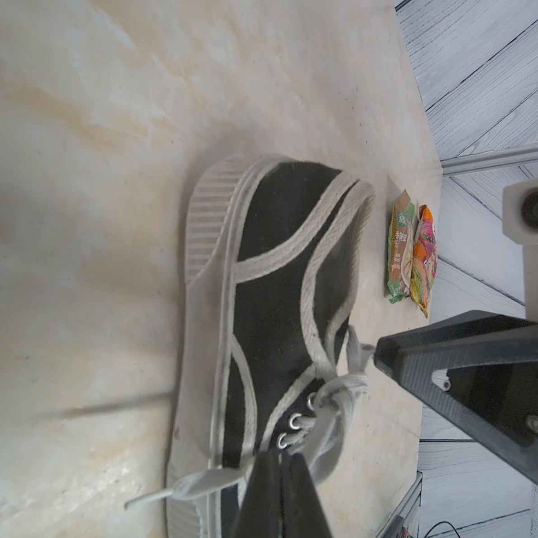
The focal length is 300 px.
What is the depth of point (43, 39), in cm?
10.7
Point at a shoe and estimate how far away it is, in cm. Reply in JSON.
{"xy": [276, 212], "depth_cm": 12.2}
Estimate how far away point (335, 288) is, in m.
0.135
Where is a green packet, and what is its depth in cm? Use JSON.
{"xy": [403, 218], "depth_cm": 44.6}
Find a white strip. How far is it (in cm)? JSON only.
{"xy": [261, 265], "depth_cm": 11.9}
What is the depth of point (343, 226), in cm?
13.0
